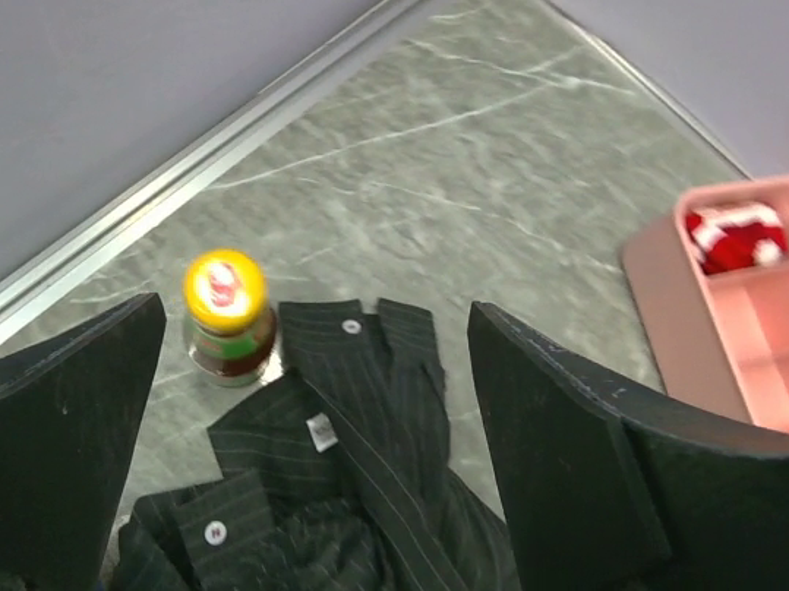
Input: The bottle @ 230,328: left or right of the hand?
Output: left
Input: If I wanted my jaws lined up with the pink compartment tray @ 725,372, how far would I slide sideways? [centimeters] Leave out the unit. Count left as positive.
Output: -26.4
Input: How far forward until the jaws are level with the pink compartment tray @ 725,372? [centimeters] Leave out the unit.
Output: 9.7
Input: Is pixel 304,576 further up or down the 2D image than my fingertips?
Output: Down
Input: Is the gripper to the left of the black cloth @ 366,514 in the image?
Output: Yes
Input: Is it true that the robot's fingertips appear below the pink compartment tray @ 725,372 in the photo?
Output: No
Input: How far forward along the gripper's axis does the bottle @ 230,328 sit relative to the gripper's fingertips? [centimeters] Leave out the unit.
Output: 3.8
